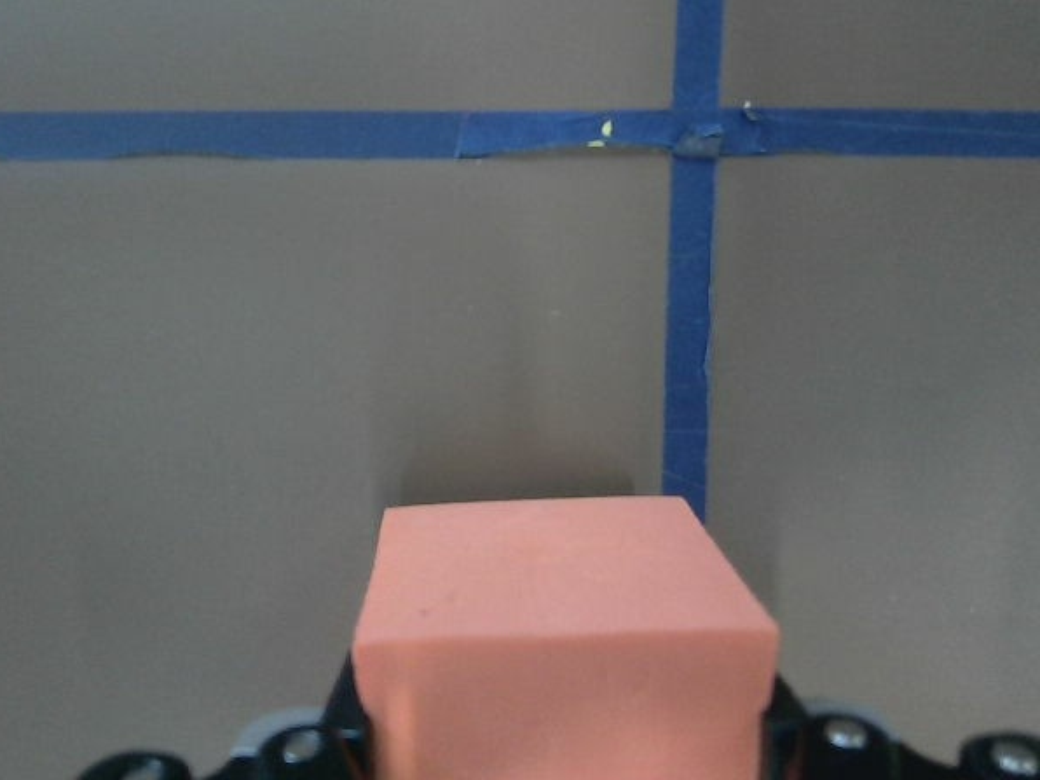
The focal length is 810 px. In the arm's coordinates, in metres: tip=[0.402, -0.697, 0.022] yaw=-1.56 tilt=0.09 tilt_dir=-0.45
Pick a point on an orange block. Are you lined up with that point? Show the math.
Orange block: pixel (576, 639)
Where the gripper would land: (545, 655)
Gap right in the image ~ 0.000 m
Gap up in the image ~ 0.019 m
Image right, in the arm's axes = (cos(yaw), sin(yaw)) = (cos(-1.56), sin(-1.56)) = (0.011, -1.000)
Image up, in the arm's axes = (-sin(yaw), cos(yaw)) = (1.000, 0.011)
Move = gap right * image right + gap up * image up = 0.000 * (0.011, -1.000) + 0.019 * (1.000, 0.011) = (0.019, 0.000) m
New position = tip + move = (0.402, -0.697) + (0.019, 0.000) = (0.421, -0.697) m
Length of the move = sqrt(0.019**2 + 0.000**2) = 0.019 m
Lined up (within 0.02 m)? 0.019 < 0.02, so yes
